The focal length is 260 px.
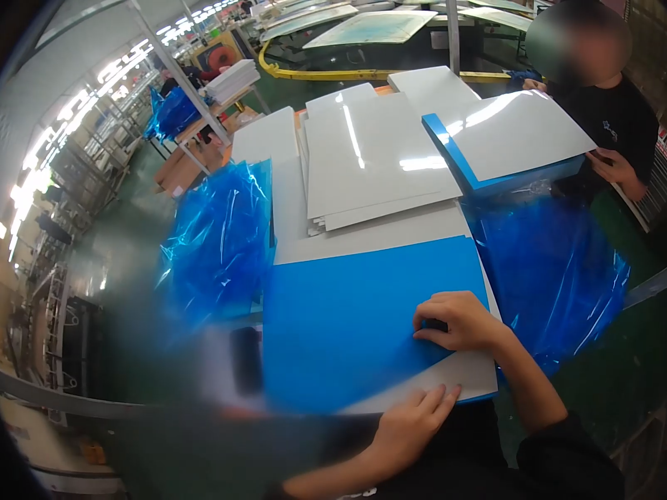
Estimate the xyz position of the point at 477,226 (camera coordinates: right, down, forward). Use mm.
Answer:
(252, -43, 398)

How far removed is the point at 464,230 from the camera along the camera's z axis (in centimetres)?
39.4

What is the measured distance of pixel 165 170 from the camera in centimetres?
256.7

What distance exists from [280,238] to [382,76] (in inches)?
39.28

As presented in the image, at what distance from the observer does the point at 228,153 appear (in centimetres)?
93.4

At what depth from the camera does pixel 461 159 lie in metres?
0.452

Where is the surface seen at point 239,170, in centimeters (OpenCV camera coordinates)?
(-22.5, -18.6, 55.5)

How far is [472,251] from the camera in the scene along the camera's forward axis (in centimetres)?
37.6

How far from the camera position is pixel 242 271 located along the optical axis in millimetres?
433

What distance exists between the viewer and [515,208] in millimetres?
401

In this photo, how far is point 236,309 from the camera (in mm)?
410

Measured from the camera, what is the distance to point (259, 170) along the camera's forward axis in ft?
1.878

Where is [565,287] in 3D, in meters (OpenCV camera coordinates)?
(0.403, 0.065, 0.305)
